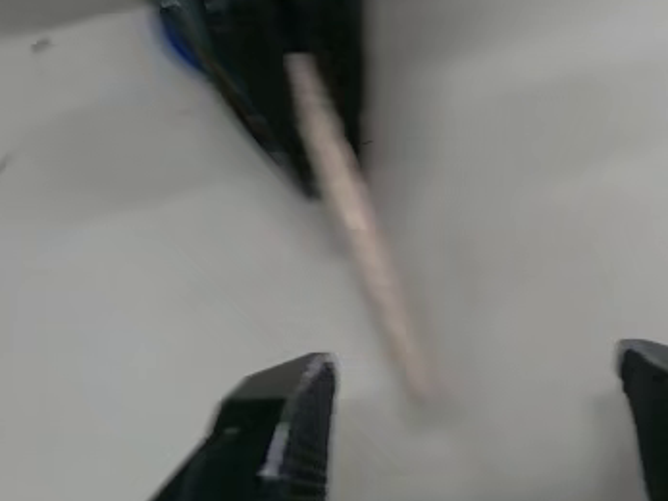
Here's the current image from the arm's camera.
Query: Is the surface at (528, 85) further back in the scene than the surface at (345, 203)? Answer yes or no.
Result: yes
Query: What's the distance to the surface at (488, 401) from the camera position?
Result: about 0.116 meters
Query: Nearer to camera: the surface at (316, 133), or the surface at (466, 155)?
Result: the surface at (316, 133)
Query: Taking depth into account, what's the distance between the surface at (528, 85) and the surface at (316, 133)?
Result: about 0.053 meters
Query: Estimate depth: the surface at (25, 185).
Result: about 0.146 meters
